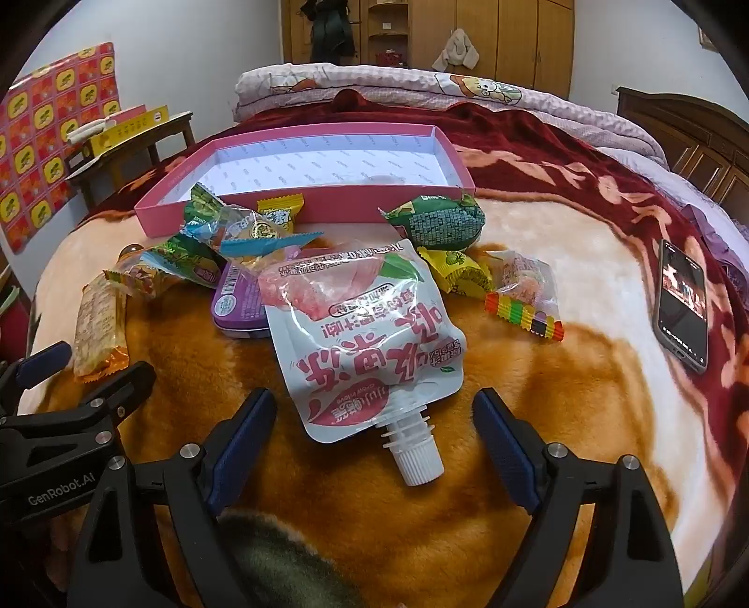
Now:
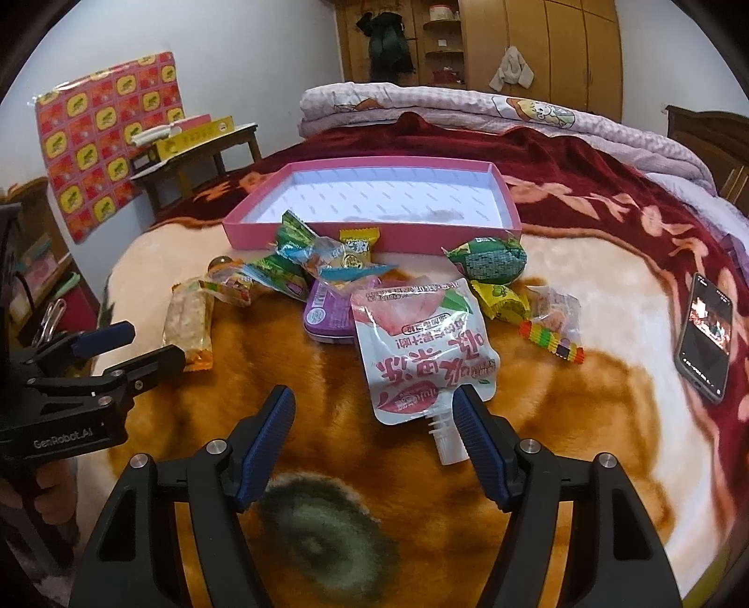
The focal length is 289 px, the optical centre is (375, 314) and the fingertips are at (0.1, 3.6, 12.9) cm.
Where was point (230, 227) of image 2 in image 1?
[142, 212]
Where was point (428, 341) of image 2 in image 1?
[367, 323]
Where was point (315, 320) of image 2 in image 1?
[224, 310]
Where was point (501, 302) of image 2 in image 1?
[458, 271]
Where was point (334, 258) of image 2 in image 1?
[243, 230]
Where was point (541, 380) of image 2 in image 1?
[519, 363]
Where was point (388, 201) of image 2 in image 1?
[318, 170]
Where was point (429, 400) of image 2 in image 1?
[377, 403]
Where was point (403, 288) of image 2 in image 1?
[328, 256]
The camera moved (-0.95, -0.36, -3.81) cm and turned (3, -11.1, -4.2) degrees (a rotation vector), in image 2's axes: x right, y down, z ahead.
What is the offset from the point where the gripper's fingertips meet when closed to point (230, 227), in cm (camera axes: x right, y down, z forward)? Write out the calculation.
Same point in image 1: (142, 212)
Lens distortion: too large to triangulate
Estimated depth ≈ 25.3 cm
Right of the camera ≈ -14.6 cm
Down from the camera ≈ -8.7 cm
Offset = (right, down, depth) - fingertips = (-14.6, -8.7, 25.3) - (0.1, 3.6, 12.9) = (-14.7, -12.3, 12.4) cm
Between the fingers? no
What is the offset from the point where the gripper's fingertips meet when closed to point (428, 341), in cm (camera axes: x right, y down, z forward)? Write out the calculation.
Same point in image 1: (367, 323)
Lens distortion: small
Corrected for the turn = (367, 323) rotated by (-3, 11.1, 4.2) degrees = (422, 340)
Disparity in x = 422 - 428 = -6 px, too small to triangulate
Estimated depth ≈ 13.6 cm
Right of the camera = (x - centre x) · depth / focal length = (428 - 375) · 13.6 / 289 = 2.5 cm
Down from the camera = (y - centre y) · depth / focal length = (341 - 314) · 13.6 / 289 = 1.3 cm
Offset = (right, down, depth) - fingertips = (2.5, 1.3, 13.6) - (0.1, 3.6, 12.9) = (2.4, -2.3, 0.7) cm
Between the fingers? no
